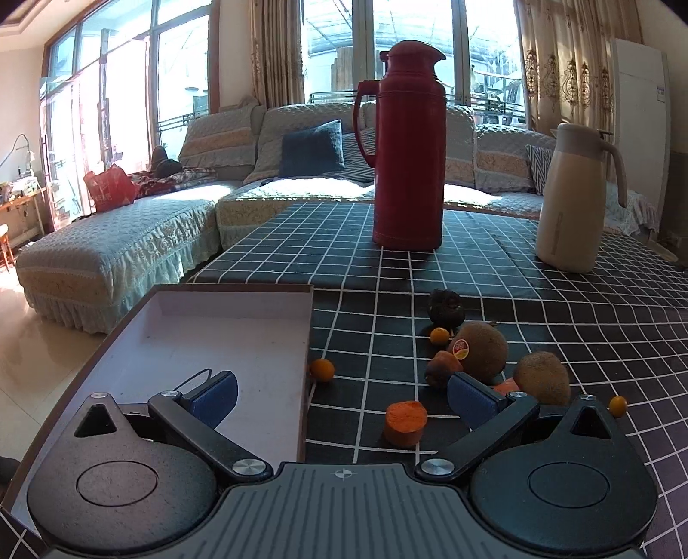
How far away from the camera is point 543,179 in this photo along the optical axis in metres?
1.62

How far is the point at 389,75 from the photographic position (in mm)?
449

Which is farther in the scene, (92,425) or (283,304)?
(283,304)

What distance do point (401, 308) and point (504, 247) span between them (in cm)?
32.7

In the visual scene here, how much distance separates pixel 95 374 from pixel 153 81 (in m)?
3.36

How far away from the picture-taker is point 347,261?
51.3 cm

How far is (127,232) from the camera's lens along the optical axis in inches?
41.03

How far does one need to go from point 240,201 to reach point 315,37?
165.5 centimetres

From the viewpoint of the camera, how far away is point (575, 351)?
1.041ft

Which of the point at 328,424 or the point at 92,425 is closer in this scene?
the point at 92,425

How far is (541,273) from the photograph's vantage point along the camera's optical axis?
0.47 meters

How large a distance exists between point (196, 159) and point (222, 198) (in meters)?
0.85

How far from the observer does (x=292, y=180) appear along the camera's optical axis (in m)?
1.62

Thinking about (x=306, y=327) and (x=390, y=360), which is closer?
(x=390, y=360)

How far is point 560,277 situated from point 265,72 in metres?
2.47

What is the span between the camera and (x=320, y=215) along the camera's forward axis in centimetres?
78.3

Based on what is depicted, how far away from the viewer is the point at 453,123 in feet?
5.76

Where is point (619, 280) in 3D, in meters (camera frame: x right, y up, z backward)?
(0.528, 0.035, -0.448)

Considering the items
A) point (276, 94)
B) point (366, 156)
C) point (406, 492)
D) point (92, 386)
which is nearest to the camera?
point (406, 492)

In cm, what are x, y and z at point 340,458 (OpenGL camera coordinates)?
(-0.3, -11.9, -21.9)

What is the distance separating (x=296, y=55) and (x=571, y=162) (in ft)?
7.47

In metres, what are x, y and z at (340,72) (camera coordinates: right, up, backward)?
(-0.033, 1.770, -2.058)

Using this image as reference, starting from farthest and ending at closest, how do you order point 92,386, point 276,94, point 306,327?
point 276,94 > point 306,327 > point 92,386
